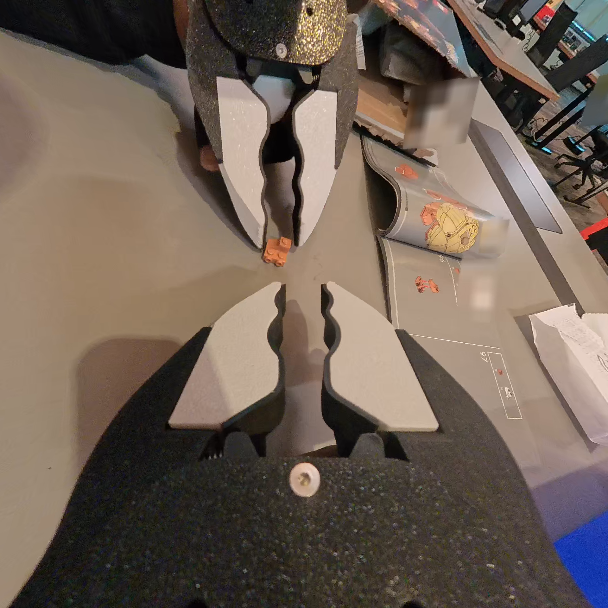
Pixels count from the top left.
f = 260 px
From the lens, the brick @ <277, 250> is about 186 millimeters away.
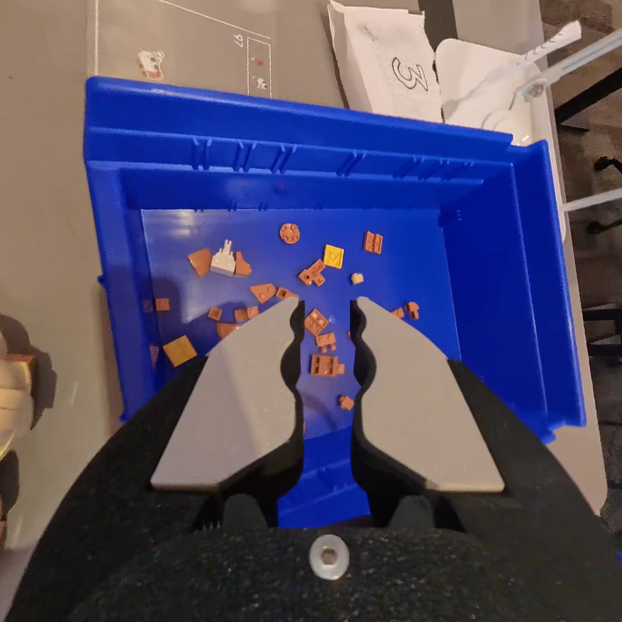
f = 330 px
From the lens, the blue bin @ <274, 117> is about 173 millimeters away.
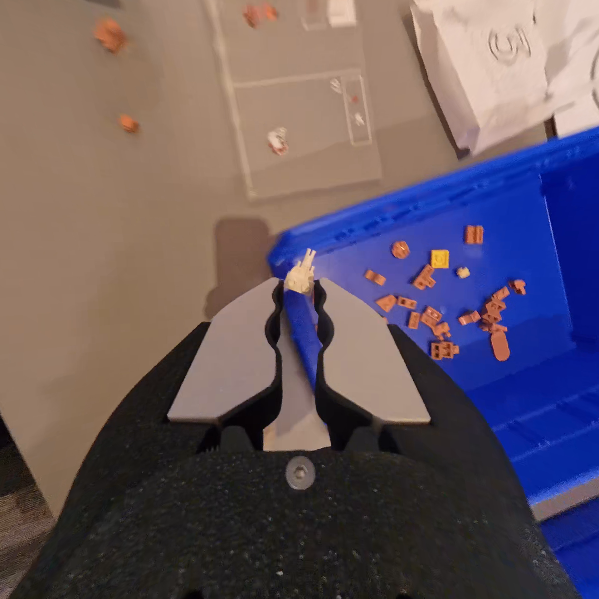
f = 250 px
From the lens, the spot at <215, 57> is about 212 millimeters away.
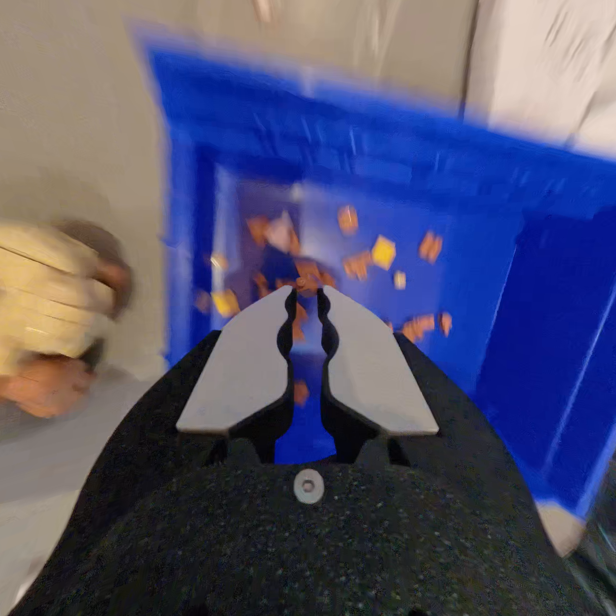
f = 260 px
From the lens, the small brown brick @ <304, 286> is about 146 millimeters away.
